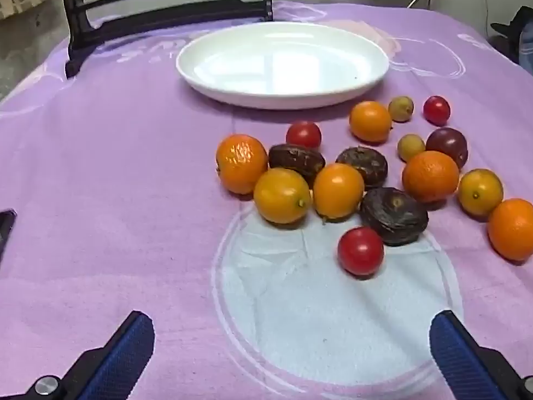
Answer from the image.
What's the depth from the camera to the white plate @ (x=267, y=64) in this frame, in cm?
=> 39.8 centimetres
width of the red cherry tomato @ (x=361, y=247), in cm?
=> 2.8 centimetres
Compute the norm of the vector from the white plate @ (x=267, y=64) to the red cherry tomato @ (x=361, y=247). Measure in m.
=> 0.304 metres
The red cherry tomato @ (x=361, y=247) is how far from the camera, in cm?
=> 19.7 centimetres
